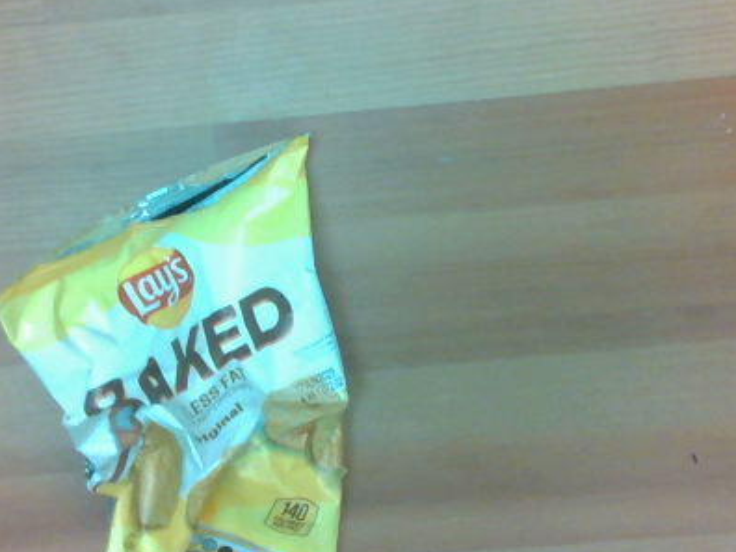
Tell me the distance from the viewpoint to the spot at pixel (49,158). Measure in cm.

43.2 cm.

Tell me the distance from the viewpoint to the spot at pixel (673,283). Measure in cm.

43.9 cm.

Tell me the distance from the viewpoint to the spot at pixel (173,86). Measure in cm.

43.2 cm.

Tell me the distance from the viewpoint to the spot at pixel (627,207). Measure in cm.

43.7 cm.

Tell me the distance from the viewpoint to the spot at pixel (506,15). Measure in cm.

43.2 cm.

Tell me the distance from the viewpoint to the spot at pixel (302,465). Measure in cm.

42.7 cm.

